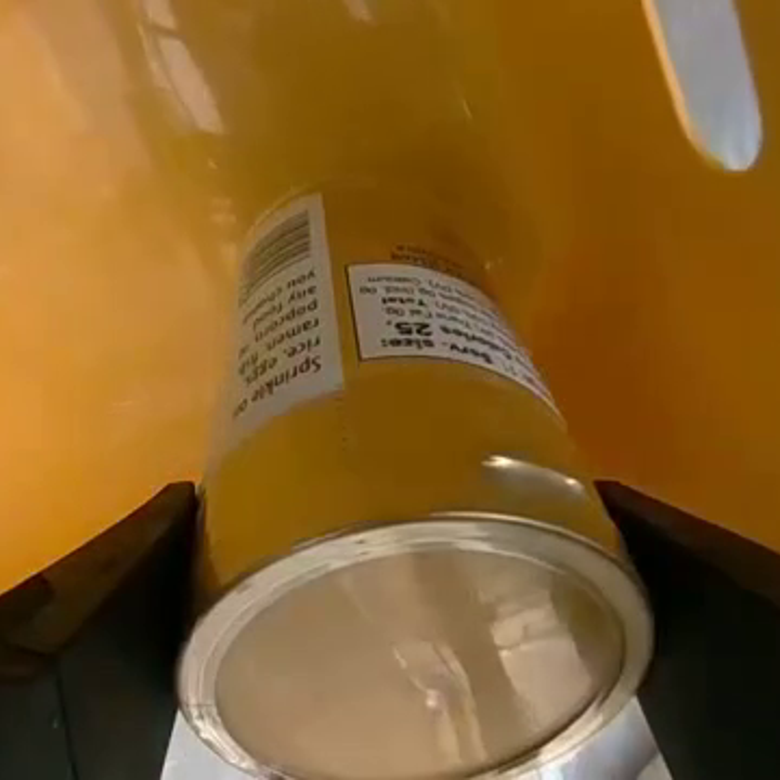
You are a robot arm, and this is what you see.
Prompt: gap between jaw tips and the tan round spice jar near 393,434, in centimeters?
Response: 2.9 centimeters.

